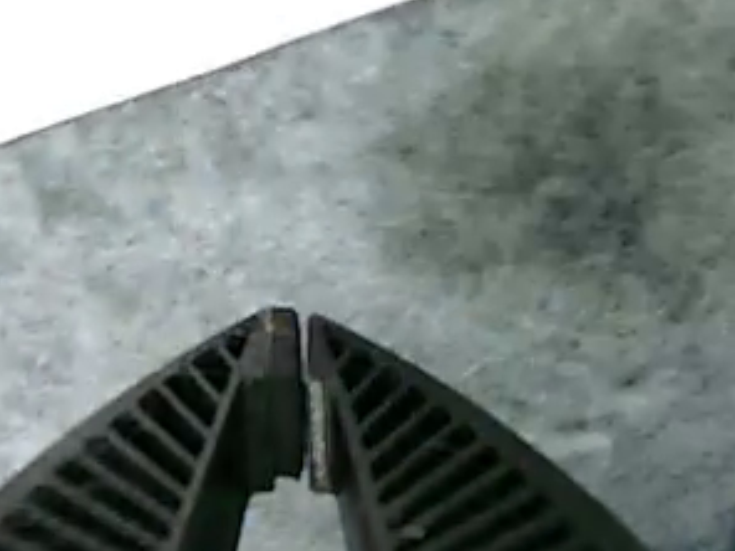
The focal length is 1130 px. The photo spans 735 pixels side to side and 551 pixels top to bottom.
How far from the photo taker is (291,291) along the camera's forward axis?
0.143m

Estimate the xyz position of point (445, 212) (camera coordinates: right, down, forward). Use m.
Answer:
(0.009, -0.008, 0.136)

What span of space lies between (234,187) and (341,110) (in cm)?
1.7

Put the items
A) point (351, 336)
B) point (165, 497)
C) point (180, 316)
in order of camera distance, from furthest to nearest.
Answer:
point (180, 316)
point (351, 336)
point (165, 497)

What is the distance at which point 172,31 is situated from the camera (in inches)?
4.75

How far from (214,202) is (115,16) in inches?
1.04

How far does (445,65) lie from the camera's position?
0.125 m

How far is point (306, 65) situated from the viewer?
0.125m

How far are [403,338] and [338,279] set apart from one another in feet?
0.041

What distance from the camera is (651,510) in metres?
0.164

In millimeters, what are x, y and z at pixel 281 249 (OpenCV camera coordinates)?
(-11, -3, 139)

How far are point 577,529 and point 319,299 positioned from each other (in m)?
0.057

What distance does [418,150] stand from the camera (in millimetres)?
132

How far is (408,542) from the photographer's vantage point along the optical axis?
0.312ft

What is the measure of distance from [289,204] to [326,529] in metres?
0.054

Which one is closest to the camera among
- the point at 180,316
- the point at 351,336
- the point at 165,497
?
the point at 165,497

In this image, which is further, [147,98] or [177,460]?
[147,98]

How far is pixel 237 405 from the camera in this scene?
0.116 meters

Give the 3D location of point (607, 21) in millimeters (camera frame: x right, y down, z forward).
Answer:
(26, -28, 122)

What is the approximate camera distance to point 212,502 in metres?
0.107

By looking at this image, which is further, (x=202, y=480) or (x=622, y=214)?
(x=622, y=214)

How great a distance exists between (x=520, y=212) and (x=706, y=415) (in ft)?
0.136

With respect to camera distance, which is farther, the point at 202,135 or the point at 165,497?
the point at 202,135
